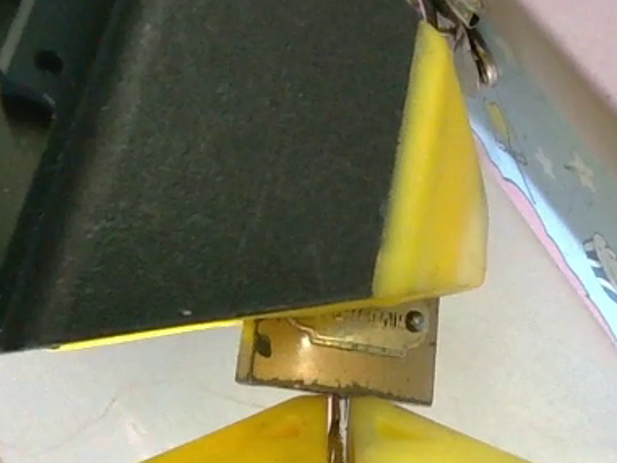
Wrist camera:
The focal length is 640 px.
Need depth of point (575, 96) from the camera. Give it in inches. 3.3 in
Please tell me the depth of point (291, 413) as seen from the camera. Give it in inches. 3.4 in
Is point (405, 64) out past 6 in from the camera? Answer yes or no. no
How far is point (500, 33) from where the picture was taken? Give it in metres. 0.096 m
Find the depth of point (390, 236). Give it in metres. 0.071 m
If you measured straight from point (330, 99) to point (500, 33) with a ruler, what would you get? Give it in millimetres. 41 mm
